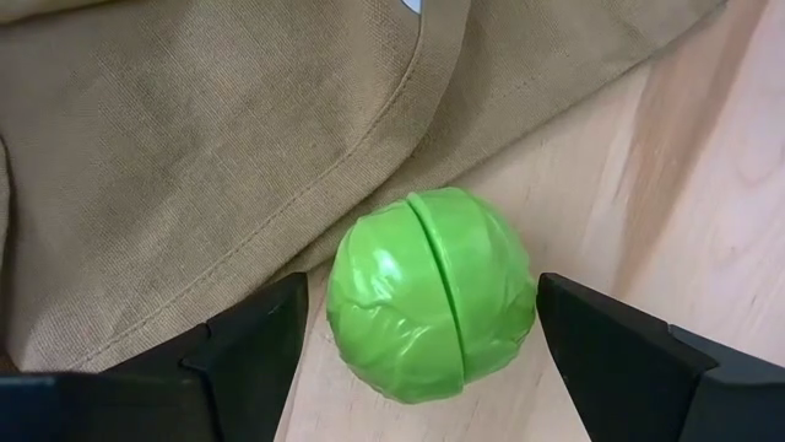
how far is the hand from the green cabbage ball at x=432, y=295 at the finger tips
23 mm.
